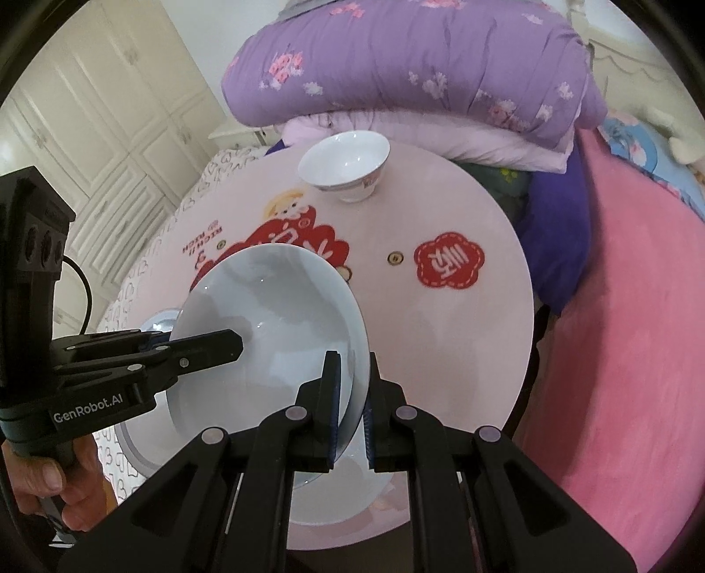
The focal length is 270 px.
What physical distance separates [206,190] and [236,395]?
4.686 ft

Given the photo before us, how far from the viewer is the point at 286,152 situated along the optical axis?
0.442 meters

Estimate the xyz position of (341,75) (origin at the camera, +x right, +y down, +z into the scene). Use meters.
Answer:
(-0.011, -0.432, 0.425)

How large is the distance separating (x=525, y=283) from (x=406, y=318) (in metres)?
0.120

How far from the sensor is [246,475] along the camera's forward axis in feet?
0.161

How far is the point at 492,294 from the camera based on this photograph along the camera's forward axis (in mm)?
219

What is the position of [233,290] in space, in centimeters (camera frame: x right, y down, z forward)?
(-6.4, 0.1, 14.5)

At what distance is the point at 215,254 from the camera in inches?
13.81

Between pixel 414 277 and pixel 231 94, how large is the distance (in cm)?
74.2

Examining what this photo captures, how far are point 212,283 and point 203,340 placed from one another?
0.106ft

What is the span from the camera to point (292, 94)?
504mm

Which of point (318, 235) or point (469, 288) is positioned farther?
point (318, 235)

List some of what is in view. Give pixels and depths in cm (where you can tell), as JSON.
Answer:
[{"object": "plate", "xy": [273, 318], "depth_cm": 15.2}, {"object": "cream wardrobe", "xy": [97, 110]}, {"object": "table", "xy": [463, 318], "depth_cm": 21.7}]

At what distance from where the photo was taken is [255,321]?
154mm

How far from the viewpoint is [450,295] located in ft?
0.759

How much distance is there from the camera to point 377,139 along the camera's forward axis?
29.2cm

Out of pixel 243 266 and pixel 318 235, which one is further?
pixel 318 235

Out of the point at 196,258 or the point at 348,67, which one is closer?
the point at 196,258
